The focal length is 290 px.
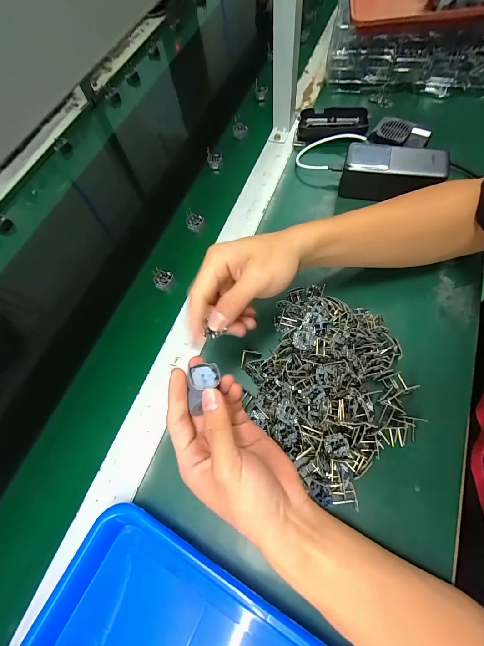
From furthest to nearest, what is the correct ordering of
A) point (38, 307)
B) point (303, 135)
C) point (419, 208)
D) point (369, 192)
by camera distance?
point (38, 307), point (303, 135), point (369, 192), point (419, 208)

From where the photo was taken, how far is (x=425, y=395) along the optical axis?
306mm

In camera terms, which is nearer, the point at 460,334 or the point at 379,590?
the point at 379,590

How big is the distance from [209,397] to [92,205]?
0.838m

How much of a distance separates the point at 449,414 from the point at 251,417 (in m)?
0.201

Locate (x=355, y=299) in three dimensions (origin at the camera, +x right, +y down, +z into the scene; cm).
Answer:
(14.7, -3.0, 37.7)

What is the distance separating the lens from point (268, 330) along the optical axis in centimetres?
36.8

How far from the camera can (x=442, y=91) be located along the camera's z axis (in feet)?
1.628

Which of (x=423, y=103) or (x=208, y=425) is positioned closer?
(x=208, y=425)

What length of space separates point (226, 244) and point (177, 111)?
0.868m

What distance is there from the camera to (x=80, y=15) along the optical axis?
607 millimetres

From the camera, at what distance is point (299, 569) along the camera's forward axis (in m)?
0.206

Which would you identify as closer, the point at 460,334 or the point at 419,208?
the point at 419,208

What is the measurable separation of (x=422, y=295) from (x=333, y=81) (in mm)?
444

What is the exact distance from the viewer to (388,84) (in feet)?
1.668

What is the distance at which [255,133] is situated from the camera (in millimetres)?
536

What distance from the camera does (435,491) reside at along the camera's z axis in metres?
0.286

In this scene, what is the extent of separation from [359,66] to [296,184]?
259 millimetres

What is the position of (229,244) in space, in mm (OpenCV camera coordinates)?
(-11, -67, 252)

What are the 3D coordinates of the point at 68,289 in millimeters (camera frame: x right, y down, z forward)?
(-548, -107, 918)

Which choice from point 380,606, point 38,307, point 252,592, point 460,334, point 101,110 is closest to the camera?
point 380,606

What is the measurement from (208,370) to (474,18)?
62.5 cm

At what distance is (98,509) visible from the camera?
0.299 meters
